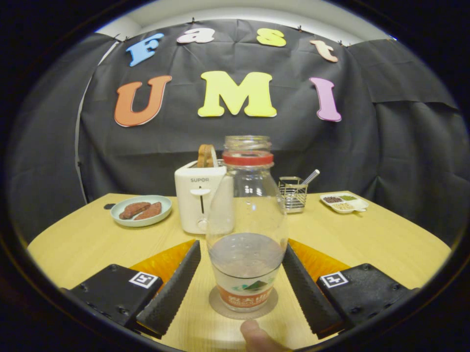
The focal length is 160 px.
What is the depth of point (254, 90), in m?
0.617
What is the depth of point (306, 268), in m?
0.088
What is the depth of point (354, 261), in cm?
22.0
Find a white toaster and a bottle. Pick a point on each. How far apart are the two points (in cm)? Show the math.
White toaster: at (197, 180), depth ≈ 30.4 cm
Bottle: at (246, 226), depth ≈ 9.7 cm
Offset in the image plane ≈ 9.4 cm
Depth offset = 30.4 − 9.7 = 20.7 cm
Straight-line distance = √(offset in the image plane² + depth offset²) = √(9.4² + 20.7²) = 22.7 cm
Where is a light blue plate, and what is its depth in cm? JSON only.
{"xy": [129, 223], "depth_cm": 33.3}
